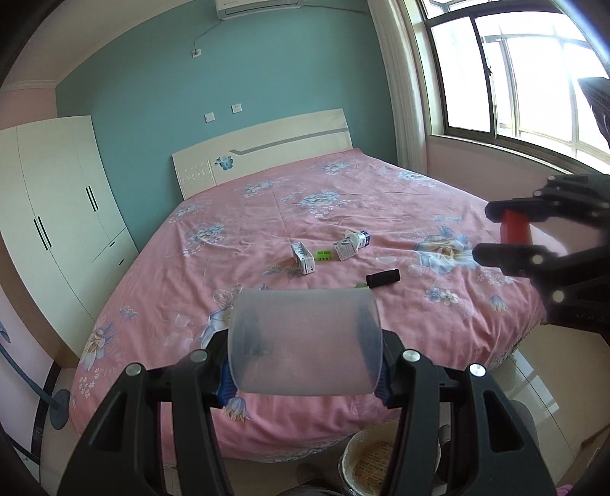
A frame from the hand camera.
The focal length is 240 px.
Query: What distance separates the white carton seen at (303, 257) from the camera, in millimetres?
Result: Around 651 mm.
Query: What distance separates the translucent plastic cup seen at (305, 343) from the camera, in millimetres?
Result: Around 79 mm.
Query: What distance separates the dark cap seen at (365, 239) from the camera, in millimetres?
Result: Around 710 mm.
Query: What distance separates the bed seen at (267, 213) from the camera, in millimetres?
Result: Around 1169 mm.
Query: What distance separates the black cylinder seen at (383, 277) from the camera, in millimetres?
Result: Around 555 mm.
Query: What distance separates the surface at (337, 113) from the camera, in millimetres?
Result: Around 2044 mm.
